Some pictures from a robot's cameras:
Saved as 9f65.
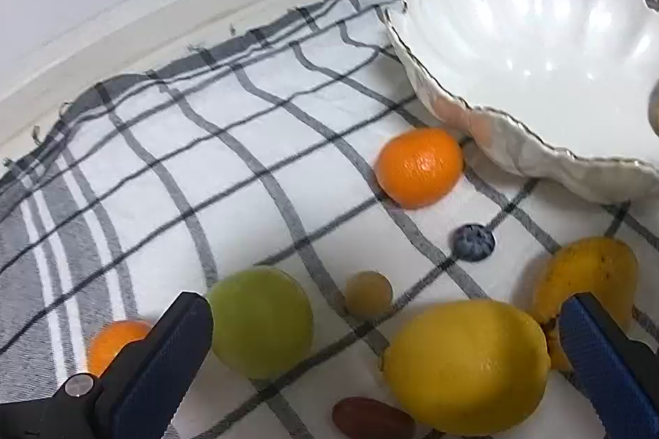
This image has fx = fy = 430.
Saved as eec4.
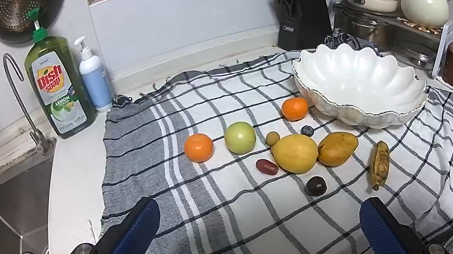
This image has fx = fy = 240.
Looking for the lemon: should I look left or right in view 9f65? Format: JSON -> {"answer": "right"}
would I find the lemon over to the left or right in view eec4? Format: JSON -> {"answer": "right"}
